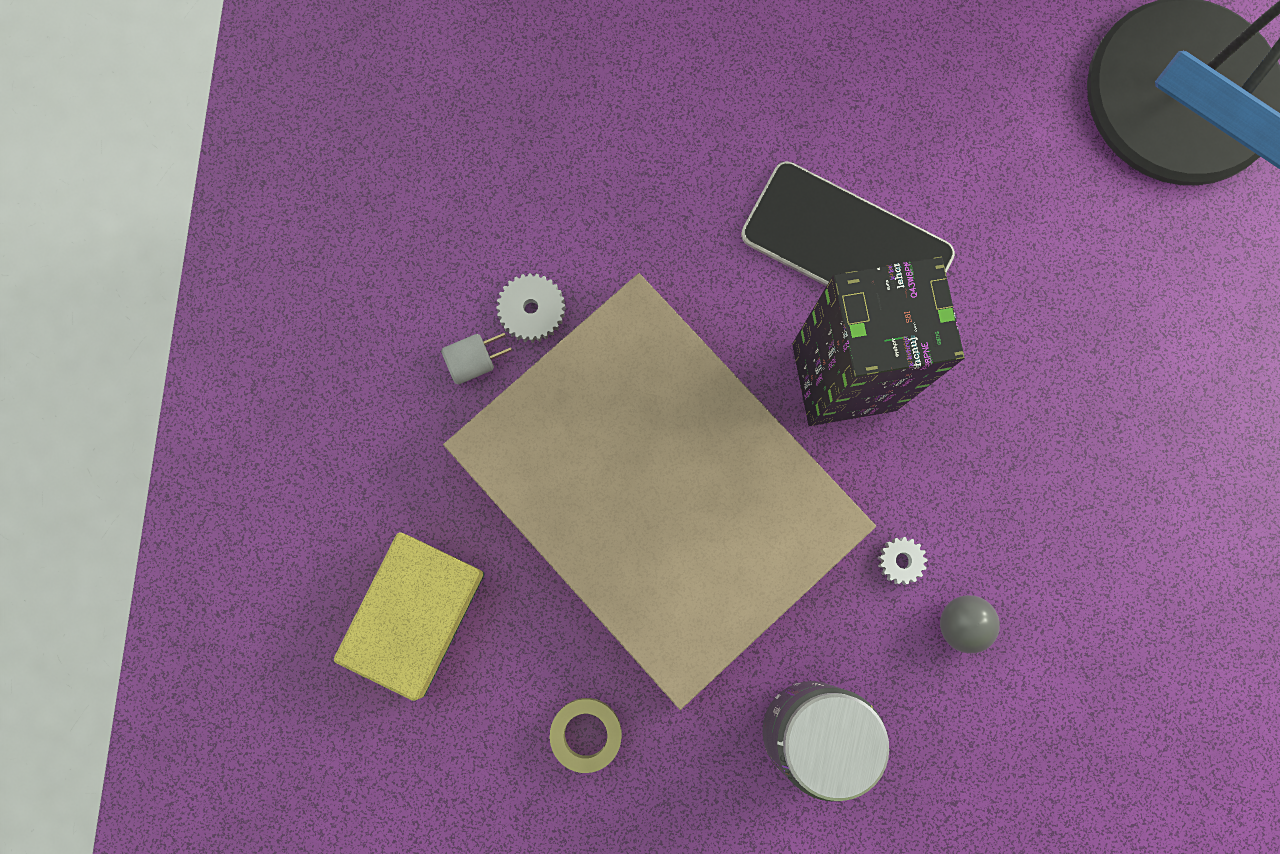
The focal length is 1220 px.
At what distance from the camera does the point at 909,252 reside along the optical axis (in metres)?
0.959

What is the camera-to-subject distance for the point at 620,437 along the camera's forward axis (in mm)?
900

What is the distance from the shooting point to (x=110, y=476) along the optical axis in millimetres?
1810

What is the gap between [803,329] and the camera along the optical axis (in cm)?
89.5

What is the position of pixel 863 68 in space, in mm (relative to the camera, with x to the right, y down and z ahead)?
(182, -292, 992)

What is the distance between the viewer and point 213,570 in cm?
92.3

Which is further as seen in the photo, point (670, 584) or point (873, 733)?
point (670, 584)

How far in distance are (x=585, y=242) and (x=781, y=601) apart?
321 mm

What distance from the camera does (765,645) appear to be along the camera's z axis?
3.013 ft

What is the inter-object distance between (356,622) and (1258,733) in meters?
0.675

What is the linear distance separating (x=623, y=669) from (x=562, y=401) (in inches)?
8.13

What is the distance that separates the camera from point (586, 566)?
0.885m

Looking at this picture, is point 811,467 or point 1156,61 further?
point 1156,61

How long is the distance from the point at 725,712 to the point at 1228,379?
47.2cm

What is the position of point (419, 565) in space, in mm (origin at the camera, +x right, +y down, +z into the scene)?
(-161, 101, 889)

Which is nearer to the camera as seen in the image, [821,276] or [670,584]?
[670,584]

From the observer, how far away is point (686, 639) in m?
0.877
